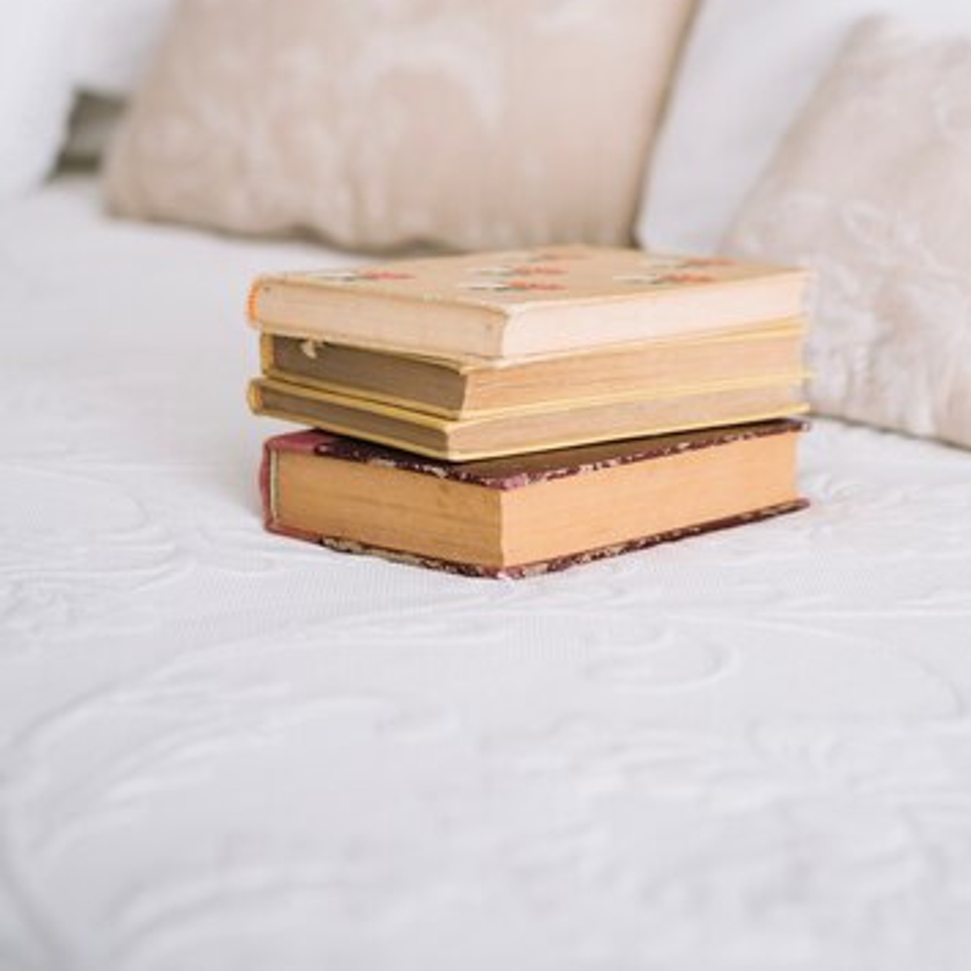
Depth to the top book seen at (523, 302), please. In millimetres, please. 1210 millimetres
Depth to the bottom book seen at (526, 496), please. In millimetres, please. 1200 millimetres
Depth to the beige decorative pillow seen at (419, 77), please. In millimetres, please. 1813 millimetres
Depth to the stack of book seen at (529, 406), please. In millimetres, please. 1218 millimetres
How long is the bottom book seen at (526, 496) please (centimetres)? 20.7 centimetres
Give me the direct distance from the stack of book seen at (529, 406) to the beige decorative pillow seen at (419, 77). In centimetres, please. 61.5 centimetres
